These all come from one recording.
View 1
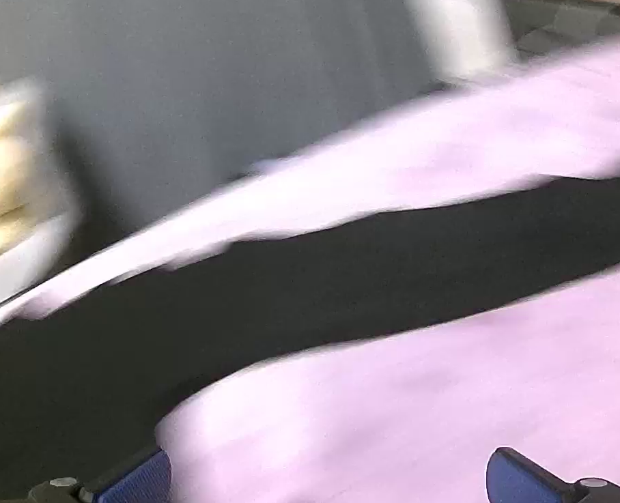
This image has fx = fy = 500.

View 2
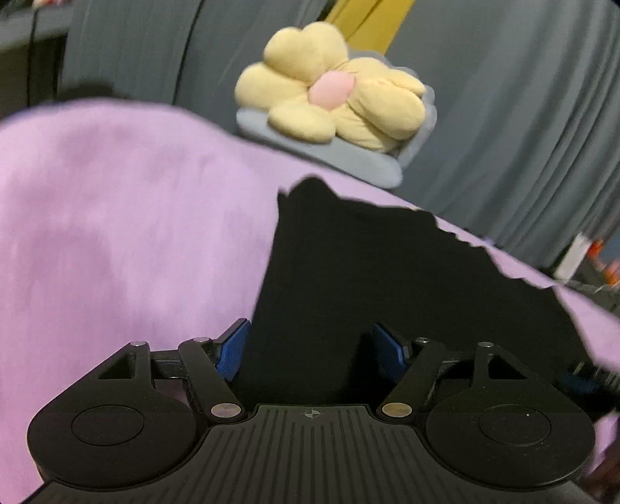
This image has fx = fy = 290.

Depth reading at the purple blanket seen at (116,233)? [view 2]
17.8 centimetres

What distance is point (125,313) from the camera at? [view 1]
39.5 centimetres

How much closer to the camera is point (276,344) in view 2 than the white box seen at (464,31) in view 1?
79.0 centimetres

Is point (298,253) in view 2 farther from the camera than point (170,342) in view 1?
no

